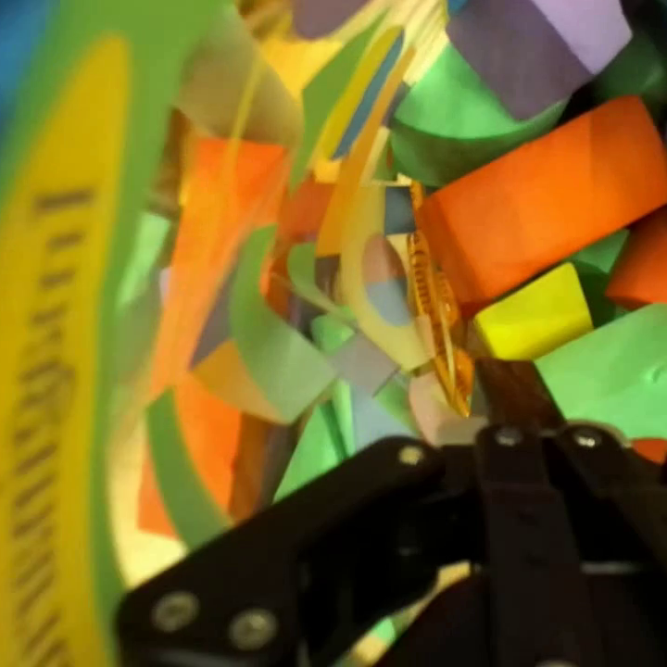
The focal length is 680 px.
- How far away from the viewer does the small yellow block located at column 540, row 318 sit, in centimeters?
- about 23.7cm
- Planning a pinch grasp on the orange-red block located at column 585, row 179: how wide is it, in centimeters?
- about 3.7cm
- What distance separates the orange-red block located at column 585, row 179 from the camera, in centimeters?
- about 21.4cm
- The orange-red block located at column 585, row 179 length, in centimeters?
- about 8.0cm
